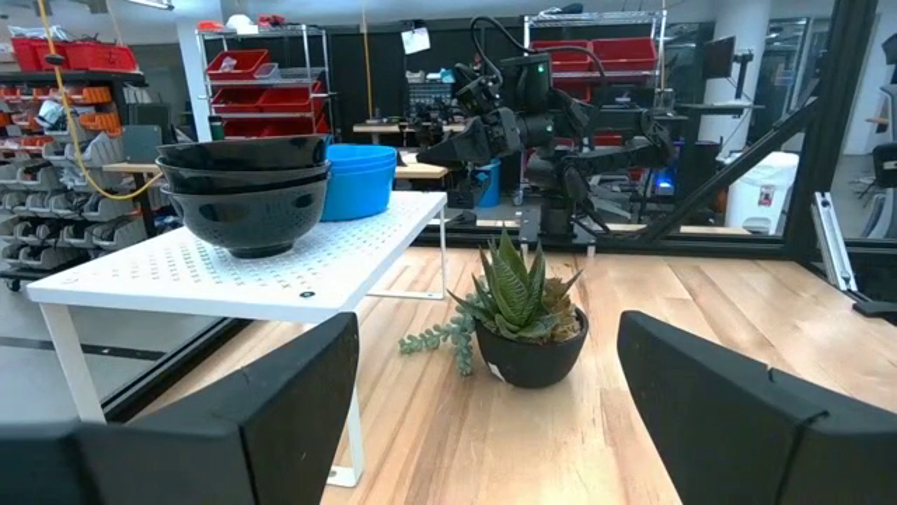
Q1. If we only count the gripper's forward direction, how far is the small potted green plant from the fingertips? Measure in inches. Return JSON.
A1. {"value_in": 9.5}

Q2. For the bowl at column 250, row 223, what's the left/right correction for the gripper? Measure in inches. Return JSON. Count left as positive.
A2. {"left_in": 5.8}

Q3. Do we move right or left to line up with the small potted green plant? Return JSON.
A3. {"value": "right"}

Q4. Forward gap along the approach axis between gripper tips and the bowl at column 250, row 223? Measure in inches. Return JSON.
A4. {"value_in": 7.8}

